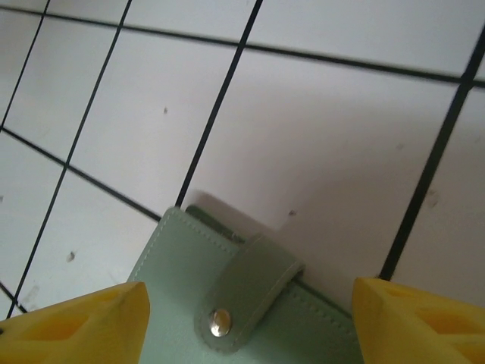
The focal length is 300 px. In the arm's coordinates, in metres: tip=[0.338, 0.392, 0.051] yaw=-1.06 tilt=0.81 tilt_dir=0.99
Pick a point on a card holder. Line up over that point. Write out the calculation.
Card holder: at (170, 277)
Where the gripper would land: (272, 288)
Gap right in the image ≈ -0.049 m
Gap up in the image ≈ 0.003 m
Image right, in the arm's axes = (cos(yaw), sin(yaw)) = (cos(-1.06), sin(-1.06)) = (0.489, -0.872)
Image up, in the arm's axes = (-sin(yaw), cos(yaw)) = (0.872, 0.489)
Move = gap right × image right + gap up × image up = -0.049 × (0.489, -0.872) + 0.003 × (0.872, 0.489) = (-0.021, 0.044) m
Target = tip + move = (0.338, 0.392) + (-0.021, 0.044) = (0.317, 0.436) m
Distance to move = √((-0.021)² + 0.044²) = 0.049 m
Lined up already (within 0.02 m)? 0.049 ≥ 0.02, so no
